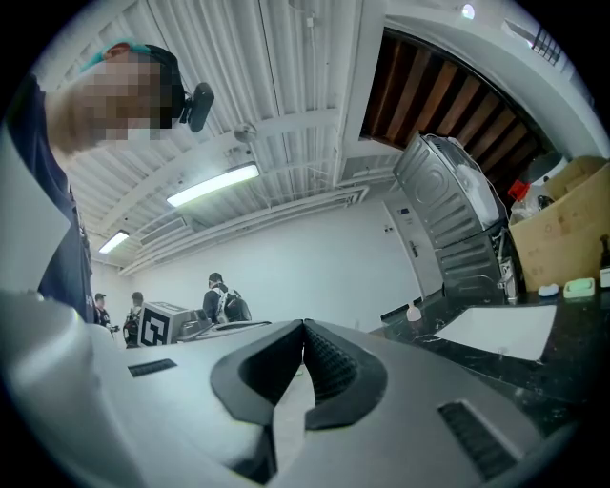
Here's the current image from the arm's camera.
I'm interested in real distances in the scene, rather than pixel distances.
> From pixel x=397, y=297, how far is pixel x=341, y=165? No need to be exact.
240 centimetres
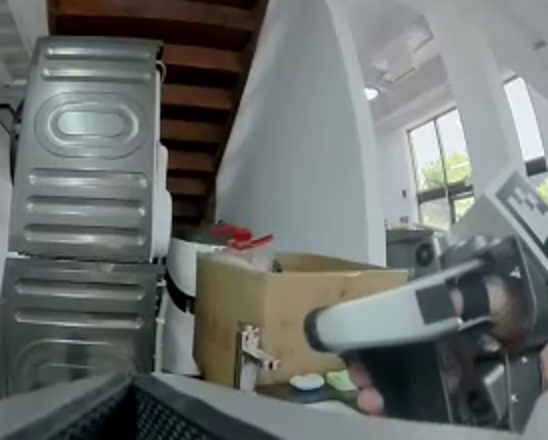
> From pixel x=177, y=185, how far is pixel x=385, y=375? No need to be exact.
257 centimetres
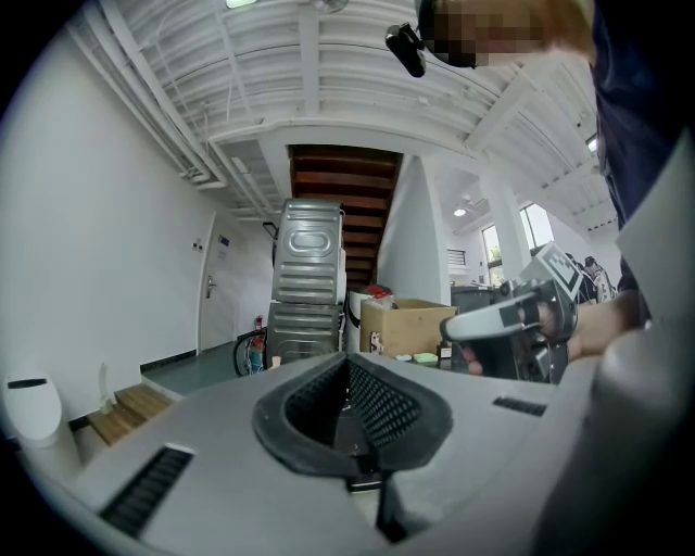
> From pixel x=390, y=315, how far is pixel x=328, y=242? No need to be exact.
69 centimetres
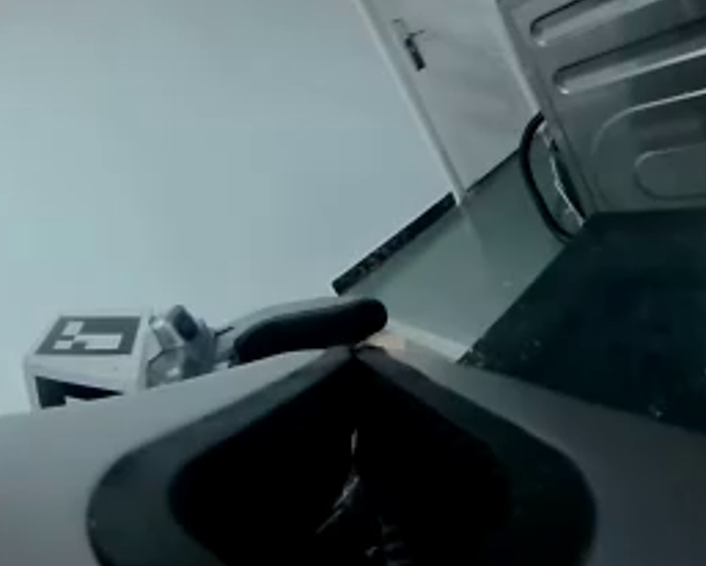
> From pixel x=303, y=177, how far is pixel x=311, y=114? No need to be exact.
33 centimetres
